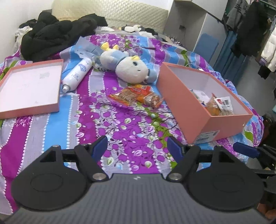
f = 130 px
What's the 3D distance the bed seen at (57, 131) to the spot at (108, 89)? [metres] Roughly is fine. 0.25
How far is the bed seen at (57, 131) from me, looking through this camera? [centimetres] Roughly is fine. 28
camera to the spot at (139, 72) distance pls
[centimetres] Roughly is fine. 50
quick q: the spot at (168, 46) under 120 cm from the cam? yes
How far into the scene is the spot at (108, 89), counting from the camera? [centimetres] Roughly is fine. 47
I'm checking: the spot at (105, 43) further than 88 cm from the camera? no
